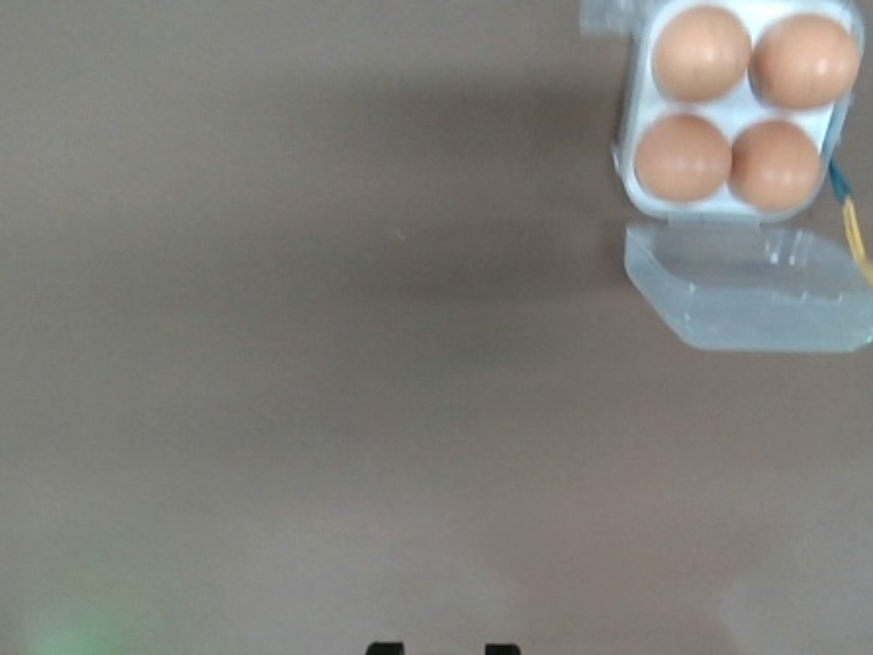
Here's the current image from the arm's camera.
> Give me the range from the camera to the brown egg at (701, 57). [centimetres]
32.9cm
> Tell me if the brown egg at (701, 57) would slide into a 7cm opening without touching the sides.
Yes
